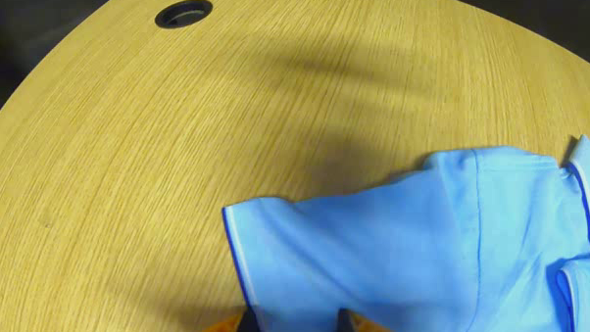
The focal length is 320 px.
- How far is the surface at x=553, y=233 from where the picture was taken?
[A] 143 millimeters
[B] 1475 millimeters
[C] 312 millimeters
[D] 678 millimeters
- [A]
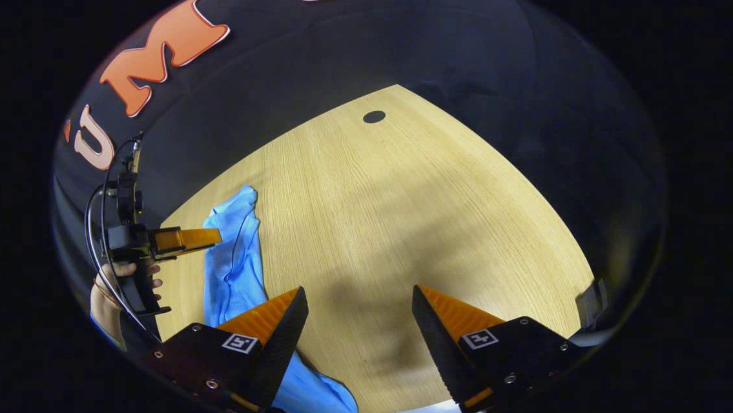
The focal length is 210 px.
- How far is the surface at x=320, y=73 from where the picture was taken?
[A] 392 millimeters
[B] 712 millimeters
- [A]
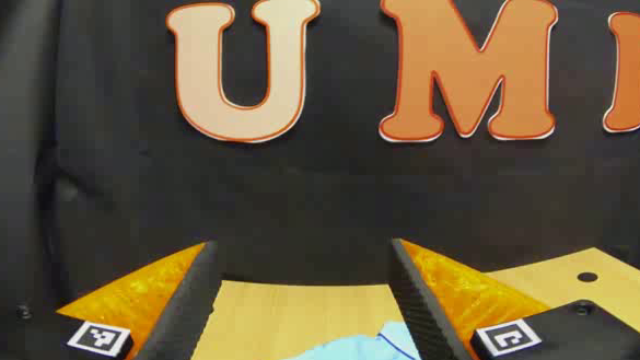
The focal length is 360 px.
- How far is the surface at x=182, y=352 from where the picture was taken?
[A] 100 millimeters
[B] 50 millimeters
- [A]
